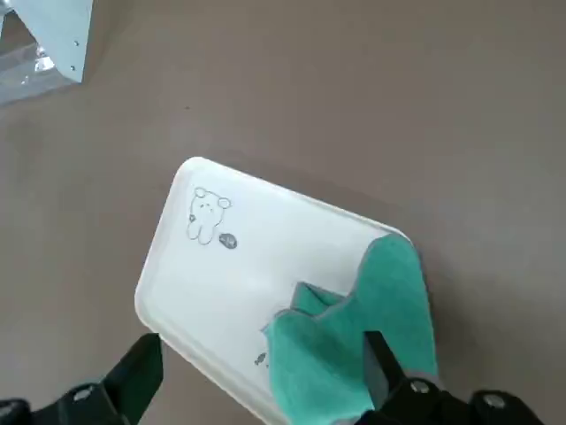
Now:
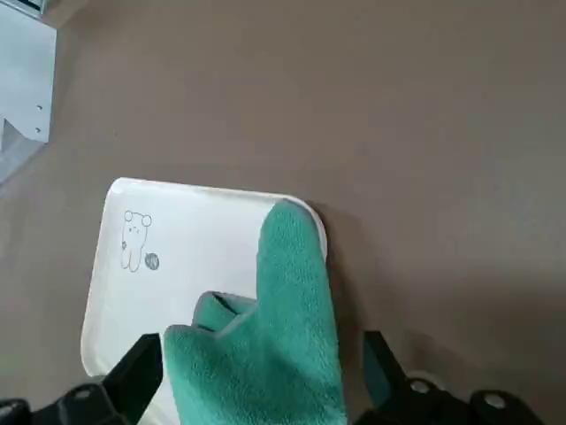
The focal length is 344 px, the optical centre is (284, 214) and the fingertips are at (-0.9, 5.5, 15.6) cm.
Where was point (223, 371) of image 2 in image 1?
[324, 345]
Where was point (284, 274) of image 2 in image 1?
[395, 290]
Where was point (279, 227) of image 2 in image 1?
[393, 255]
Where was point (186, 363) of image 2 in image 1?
[294, 336]
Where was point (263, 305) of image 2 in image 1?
[370, 306]
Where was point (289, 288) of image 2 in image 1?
[400, 300]
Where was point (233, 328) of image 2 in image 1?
[329, 315]
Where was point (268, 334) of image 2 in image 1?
[371, 327]
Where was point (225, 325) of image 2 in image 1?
[321, 312]
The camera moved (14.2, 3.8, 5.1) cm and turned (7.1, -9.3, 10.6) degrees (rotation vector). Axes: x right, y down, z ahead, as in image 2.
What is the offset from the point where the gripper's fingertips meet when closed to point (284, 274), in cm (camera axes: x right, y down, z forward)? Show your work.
In image 1: (395, 290)
Lens distortion: small
Without the rotation = (395, 290) rotated by (-7.1, 9.3, -10.6) degrees = (484, 314)
Parallax in x = 484 - 284 = 200 px
Pixels from centre = 484 - 284 = 200 px
Depth = (focal length × move right - pixels from centre × move ahead) / parallax = (344 × 14.2 - 200 × 5.1) / 200 = (4884.8 - 1020) / 200 = 3864.8 / 200 = 19.3 cm
Right of the camera = (x - centre x) × depth / focal length = (284 - 284) × 19.3 / 344 = 0.0 cm
Down from the camera = (y - centre y) × depth / focal length = (274 - 214) × 19.3 / 344 = 3.4 cm
Offset = (right, down, depth) - fingertips = (0.0, 3.4, 19.3) - (-0.9, 5.5, 15.6) = (0.9, -2.1, 3.7) cm
Would closing now pinch that exact spot? no
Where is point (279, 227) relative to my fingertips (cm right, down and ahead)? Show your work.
In image 1: (393, 255)
Lens distortion: small
Without the rotation = (393, 255) rotated by (-7.1, 9.3, -10.6) degrees = (472, 275)
Parallax in x = 472 - 279 = 193 px
Pixels from centre = 472 - 284 = 188 px
Depth = (focal length × move right - pixels from centre × move ahead) / parallax = (344 × 14.2 - 188 × 5.1) / 193 = (4884.8 - 958.8) / 193 = 3926 / 193 = 20.3 cm
Right of the camera = (x - centre x) × depth / focal length = (279 - 284) × 20.3 / 344 = -0.3 cm
Down from the camera = (y - centre y) × depth / focal length = (227 - 214) × 20.3 / 344 = 0.8 cm
Offset = (right, down, depth) - fingertips = (-0.3, 0.8, 20.3) - (-0.9, 5.5, 15.6) = (0.6, -4.7, 4.7) cm
Would closing now pinch that exact spot? no
